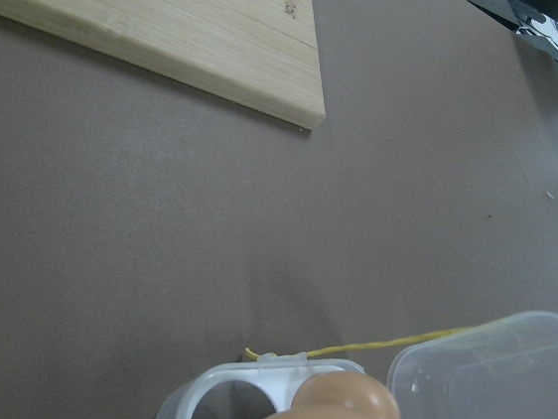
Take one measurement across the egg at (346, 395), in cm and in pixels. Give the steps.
Physical span ≈ 3.9 cm
Endpoints: (302, 383), (398, 409)
Span in pixels = sqrt((398 - 302)^2 + (409 - 383)^2) = 99 px
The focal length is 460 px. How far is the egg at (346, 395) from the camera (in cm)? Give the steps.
Depth = focal length * physical span / span in pixels = 460 * 3.9 / 99 = 18.1 cm
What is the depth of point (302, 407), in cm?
14.8
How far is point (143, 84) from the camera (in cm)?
26.4
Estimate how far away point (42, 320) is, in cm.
18.8
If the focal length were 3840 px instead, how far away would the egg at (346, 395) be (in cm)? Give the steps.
Depth = focal length * physical span / span in pixels = 3840 * 3.9 / 99 = 151.3 cm
